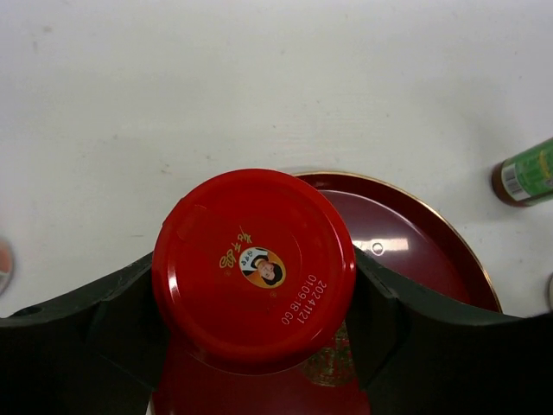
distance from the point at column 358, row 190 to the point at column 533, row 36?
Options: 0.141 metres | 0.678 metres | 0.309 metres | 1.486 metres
0.309 metres
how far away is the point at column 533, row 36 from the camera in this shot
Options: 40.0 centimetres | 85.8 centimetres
40.0 centimetres
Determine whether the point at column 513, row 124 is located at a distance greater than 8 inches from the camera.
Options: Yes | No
Yes
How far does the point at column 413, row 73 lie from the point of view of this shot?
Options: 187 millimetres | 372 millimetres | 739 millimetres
372 millimetres
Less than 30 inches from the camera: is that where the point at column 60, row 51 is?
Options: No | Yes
Yes
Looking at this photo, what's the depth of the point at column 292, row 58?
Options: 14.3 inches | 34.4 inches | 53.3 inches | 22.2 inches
14.3 inches
